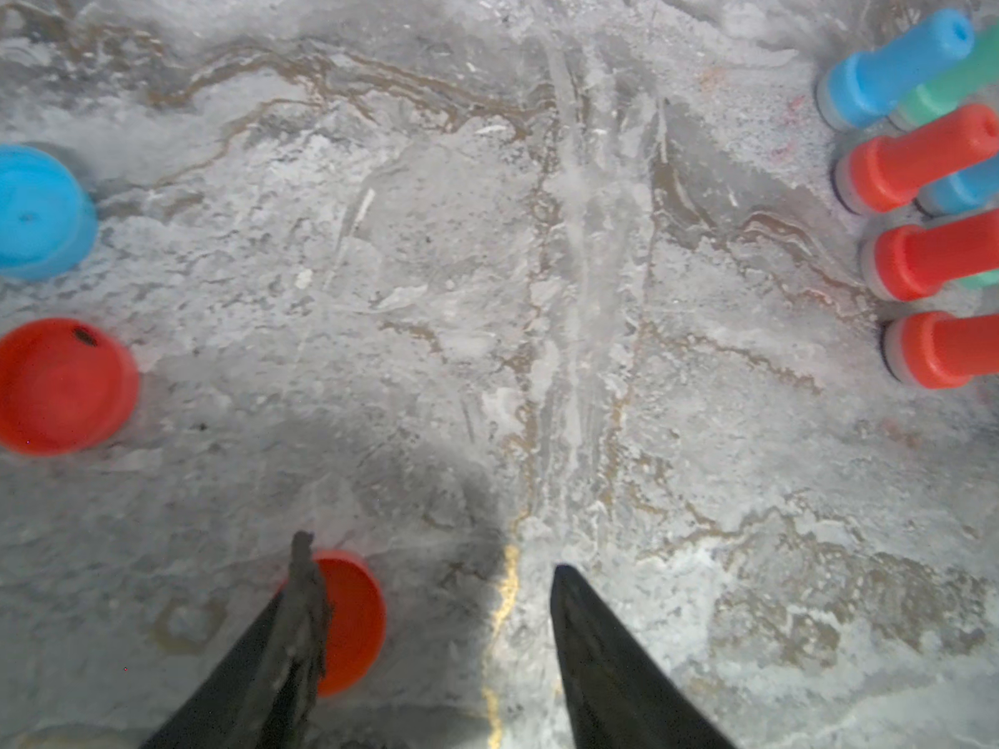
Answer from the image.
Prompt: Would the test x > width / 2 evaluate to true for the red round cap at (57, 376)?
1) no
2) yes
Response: 1

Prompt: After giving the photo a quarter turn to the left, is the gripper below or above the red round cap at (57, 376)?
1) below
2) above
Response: 2

